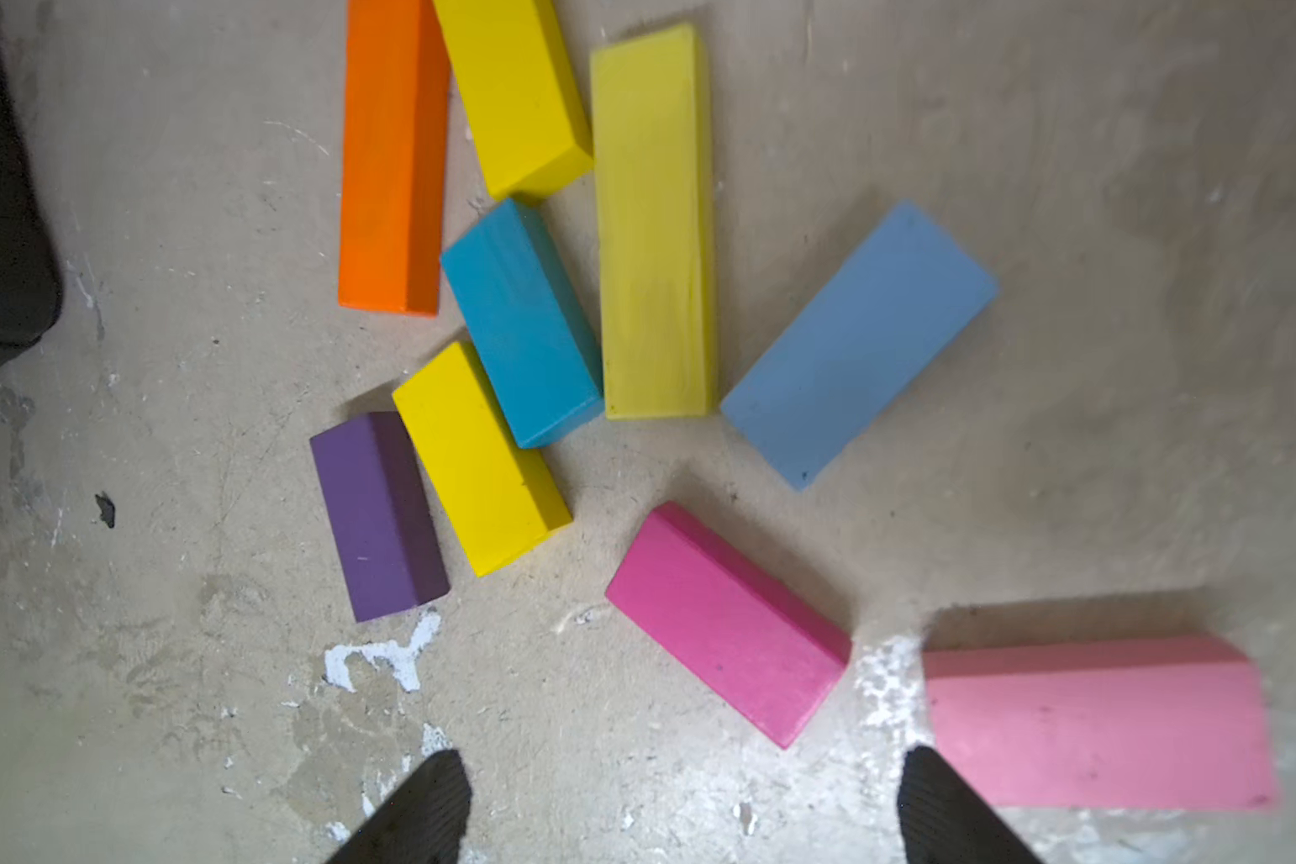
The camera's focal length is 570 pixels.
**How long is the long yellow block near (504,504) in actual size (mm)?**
61 mm.

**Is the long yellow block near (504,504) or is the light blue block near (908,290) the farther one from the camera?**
The long yellow block.

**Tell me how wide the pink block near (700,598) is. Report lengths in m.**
0.031 m.

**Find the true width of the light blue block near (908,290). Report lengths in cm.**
2.8 cm.

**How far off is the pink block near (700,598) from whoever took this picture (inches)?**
5.8 in.

